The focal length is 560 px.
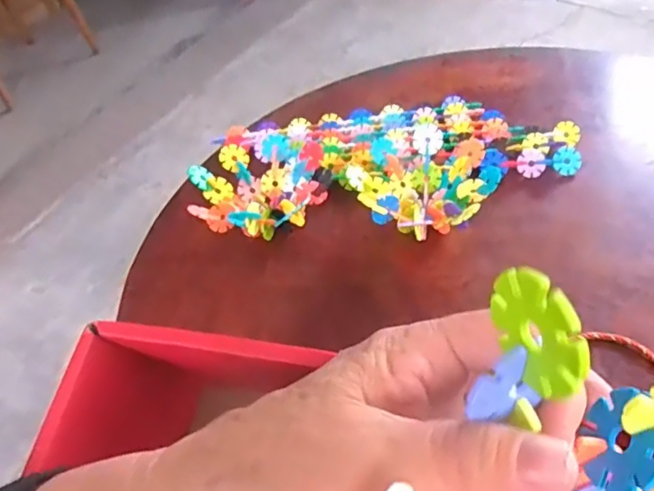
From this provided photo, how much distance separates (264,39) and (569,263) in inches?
68.37

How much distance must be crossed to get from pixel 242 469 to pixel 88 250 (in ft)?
4.92

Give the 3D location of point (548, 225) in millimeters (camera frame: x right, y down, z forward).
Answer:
(232, -21, 567)

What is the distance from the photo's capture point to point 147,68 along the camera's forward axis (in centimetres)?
201.4

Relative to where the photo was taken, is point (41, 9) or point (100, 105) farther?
point (41, 9)

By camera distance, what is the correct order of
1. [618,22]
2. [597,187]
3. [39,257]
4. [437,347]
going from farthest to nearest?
1. [618,22]
2. [39,257]
3. [597,187]
4. [437,347]

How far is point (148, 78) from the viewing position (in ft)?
6.53

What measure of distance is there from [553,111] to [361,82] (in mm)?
283

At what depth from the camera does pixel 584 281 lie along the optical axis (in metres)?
0.50

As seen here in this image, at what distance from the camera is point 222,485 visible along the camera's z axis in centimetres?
15.3

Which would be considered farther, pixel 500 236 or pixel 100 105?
pixel 100 105

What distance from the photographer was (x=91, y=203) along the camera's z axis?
63.40 inches

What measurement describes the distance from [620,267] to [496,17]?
162.4cm

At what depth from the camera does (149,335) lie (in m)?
0.28

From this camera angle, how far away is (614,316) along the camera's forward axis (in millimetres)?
469

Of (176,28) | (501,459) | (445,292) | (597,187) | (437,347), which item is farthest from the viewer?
(176,28)

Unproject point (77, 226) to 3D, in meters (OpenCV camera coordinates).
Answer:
(-0.641, -0.047, 1.568)

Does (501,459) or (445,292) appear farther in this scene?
(445,292)

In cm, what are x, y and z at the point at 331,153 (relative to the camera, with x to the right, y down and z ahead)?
(0.8, -10.8, 67.8)

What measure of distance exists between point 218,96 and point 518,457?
1.84 metres

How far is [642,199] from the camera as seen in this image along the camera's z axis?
561 millimetres

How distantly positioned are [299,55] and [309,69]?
0.319ft

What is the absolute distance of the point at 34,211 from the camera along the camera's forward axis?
1593mm
